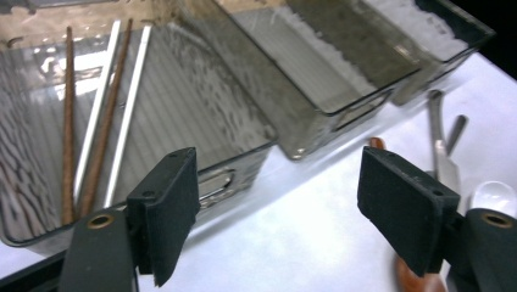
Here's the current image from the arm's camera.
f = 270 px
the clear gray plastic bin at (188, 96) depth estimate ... 11.0 inches
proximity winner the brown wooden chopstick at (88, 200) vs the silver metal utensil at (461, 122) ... the brown wooden chopstick
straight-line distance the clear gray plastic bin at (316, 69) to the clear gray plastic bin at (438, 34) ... 8.6 inches
